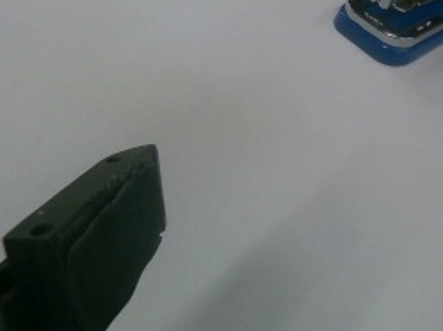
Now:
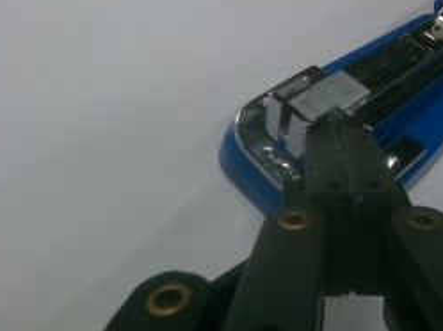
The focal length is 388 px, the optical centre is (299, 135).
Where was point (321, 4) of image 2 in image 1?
out of view
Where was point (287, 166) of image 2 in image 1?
[376, 20]
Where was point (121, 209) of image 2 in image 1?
[288, 40]
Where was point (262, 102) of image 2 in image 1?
out of view
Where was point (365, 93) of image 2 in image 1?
out of view
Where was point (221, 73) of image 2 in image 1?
out of view
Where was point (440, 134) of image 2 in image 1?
out of view
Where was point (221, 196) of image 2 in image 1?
[337, 40]
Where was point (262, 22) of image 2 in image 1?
out of view
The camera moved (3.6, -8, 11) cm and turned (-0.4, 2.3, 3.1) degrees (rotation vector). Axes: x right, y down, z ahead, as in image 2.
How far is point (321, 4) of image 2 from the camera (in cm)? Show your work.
Match in image 1: out of view, so can't triangulate
Depth by eye ≈ 20.5 cm
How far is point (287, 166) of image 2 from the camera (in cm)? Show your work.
Match in image 1: (376, 20)
Lens distortion: small
With the camera's turn undone = (376, 20) rotated by (0.4, -2.3, -3.1) degrees = (354, 14)
Parallax in y = 14 - 166 = -152 px
Pixels from centre = 14 - 135 = -121 px
Depth = (focal length · move down - pixels from centre · move ahead) / parallax = (388 · (-8) - (-121) · 11) / (-152) = (-3104 - (-1331)) / (-152) = -1773 / (-152) = 11.7 cm
